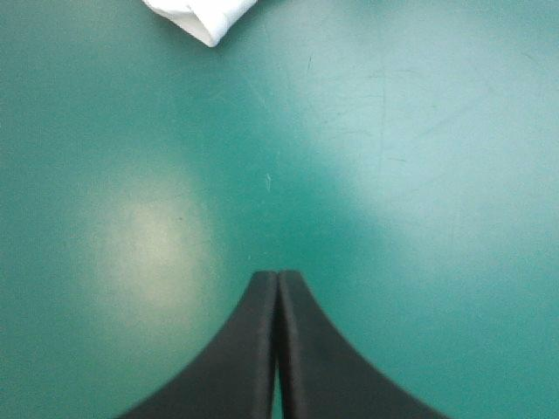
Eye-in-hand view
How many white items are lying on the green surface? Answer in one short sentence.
There is one white item in view.
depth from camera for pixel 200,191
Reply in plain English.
I'd estimate 24.7 cm.
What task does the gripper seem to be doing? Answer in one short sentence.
It's hard to tell, but it may be about to handle the white item on the green surface.
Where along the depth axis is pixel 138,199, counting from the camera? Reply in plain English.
It's roughly 25.1 cm from the lens.
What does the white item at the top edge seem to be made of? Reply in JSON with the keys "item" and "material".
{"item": "white item at the top edge", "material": "paper or fabric"}
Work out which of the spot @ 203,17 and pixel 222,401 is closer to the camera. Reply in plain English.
The nearer one is pixel 222,401.
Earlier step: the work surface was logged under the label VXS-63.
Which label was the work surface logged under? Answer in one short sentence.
The work surface was logged under the label VXS-63.
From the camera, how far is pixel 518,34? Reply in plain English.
Roughly 22.6 cm from the viewpoint.
